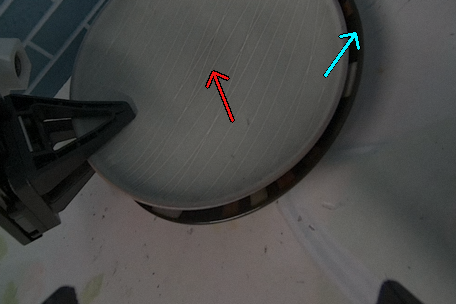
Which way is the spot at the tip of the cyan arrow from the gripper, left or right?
Right.
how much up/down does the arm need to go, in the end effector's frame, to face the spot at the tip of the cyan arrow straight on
Up 4.5 cm.
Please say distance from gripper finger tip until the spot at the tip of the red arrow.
Approximately 16.7 cm.
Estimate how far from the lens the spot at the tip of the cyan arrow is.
Approximately 20.2 cm.
